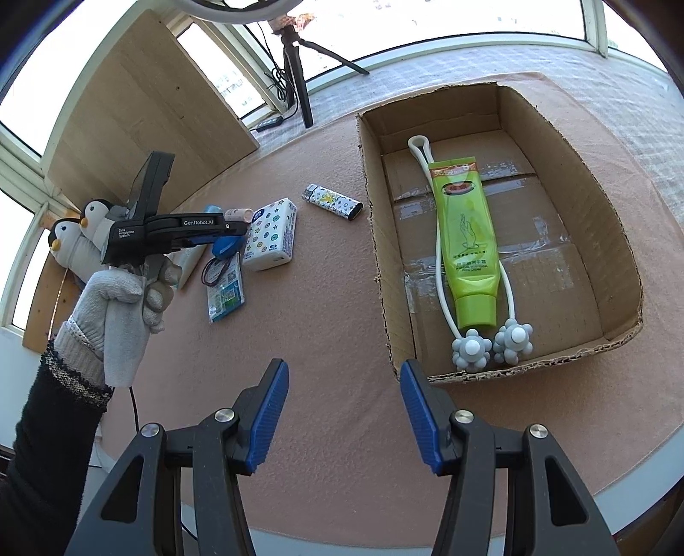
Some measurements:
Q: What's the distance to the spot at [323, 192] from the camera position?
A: The camera sees the spot at [323, 192] at a depth of 11.1 inches.
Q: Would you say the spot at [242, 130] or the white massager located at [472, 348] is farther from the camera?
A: Between the spot at [242, 130] and the white massager located at [472, 348], the object deeper in the scene is the spot at [242, 130].
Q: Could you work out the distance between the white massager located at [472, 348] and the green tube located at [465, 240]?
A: The distance separating the white massager located at [472, 348] and the green tube located at [465, 240] is roughly 3.5 inches.
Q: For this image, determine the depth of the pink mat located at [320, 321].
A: From the viewpoint of this photo, the pink mat located at [320, 321] is 9.4 inches away.
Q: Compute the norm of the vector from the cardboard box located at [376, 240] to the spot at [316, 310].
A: Going straight from the cardboard box located at [376, 240] to the spot at [316, 310] covers 4.0 inches.
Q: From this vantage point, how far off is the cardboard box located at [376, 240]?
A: The estimated depth of the cardboard box located at [376, 240] from the camera is 6.7 inches.
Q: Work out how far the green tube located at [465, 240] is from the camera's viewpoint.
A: The green tube located at [465, 240] appears at a camera distance of 7.0 inches.
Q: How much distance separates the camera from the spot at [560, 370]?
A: From the viewpoint of this photo, the spot at [560, 370] is 5.5 inches away.
